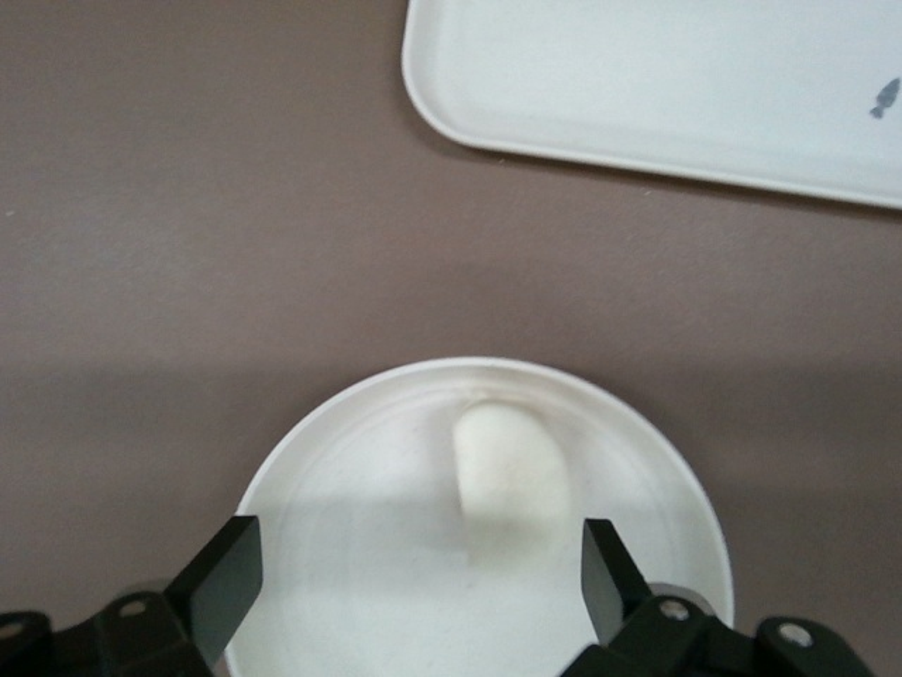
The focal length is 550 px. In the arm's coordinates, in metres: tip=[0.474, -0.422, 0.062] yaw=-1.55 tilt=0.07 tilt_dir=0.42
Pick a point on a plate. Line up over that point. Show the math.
Plate: at (374, 591)
Spot straight below the gripper: (435, 489)
Offset right in the picture ~ -0.028 m
Offset up in the picture ~ -0.043 m
Picture right, in the arm's axes = (cos(yaw), sin(yaw)) = (cos(-1.55), sin(-1.55)) = (0.021, -1.000)
Picture up, in the arm's axes = (-sin(yaw), cos(yaw)) = (1.000, 0.021)
Move = offset right * picture right + offset up * picture up = -0.028 * (0.021, -1.000) + (-0.043) * (1.000, 0.021) = (-0.044, 0.027) m
Goal = tip + move = (0.474, -0.422) + (-0.044, 0.027) = (0.430, -0.395) m
Length of the move = sqrt((-0.044)**2 + 0.027**2) = 0.052 m
Lined up before the move (within 0.02 m)? 0.052 >= 0.02, so no
